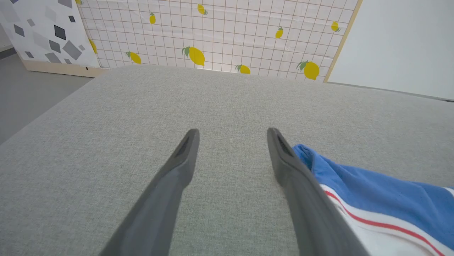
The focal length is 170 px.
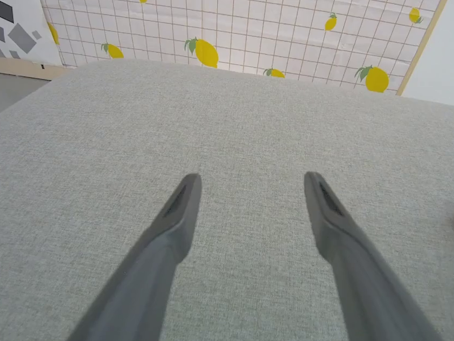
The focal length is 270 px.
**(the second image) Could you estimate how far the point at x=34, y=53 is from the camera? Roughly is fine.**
Around 1046 millimetres

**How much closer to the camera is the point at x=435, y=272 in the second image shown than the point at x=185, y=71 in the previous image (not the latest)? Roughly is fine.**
228 millimetres

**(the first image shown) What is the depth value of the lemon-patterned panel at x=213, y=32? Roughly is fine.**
Around 815 millimetres

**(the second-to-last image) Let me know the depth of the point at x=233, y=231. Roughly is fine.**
Around 149 millimetres

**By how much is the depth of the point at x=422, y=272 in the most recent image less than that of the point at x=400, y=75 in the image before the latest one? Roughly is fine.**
834 millimetres

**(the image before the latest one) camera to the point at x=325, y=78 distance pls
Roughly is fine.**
Around 892 millimetres

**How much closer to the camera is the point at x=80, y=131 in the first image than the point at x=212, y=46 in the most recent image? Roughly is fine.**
656 millimetres

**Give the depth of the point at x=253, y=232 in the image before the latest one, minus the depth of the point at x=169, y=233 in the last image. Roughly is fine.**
68 millimetres

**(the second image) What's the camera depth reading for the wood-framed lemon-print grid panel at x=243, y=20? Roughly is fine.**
Around 813 millimetres

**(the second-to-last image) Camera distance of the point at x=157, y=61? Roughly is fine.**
Around 935 millimetres

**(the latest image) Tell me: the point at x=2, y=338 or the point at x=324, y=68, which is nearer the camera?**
The point at x=2, y=338

